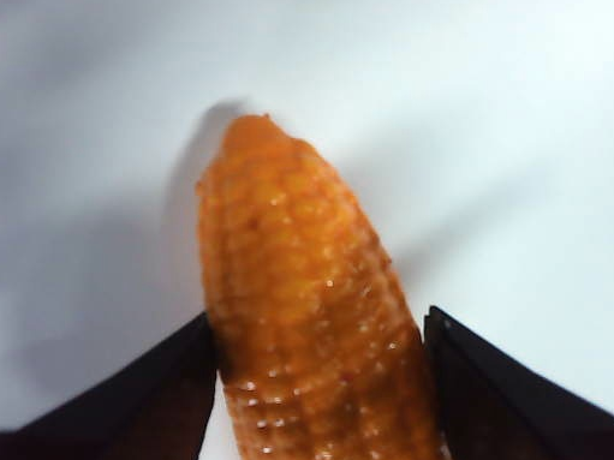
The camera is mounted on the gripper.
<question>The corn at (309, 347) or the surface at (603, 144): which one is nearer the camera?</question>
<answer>the corn at (309, 347)</answer>
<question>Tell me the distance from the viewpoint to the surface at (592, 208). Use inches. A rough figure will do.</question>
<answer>~7 inches</answer>
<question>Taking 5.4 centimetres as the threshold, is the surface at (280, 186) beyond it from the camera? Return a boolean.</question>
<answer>true</answer>
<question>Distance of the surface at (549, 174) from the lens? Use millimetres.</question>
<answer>~165 millimetres</answer>
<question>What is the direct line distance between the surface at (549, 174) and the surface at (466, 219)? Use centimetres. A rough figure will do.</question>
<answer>~3 centimetres</answer>
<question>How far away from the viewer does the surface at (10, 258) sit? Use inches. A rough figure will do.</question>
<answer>~6 inches</answer>
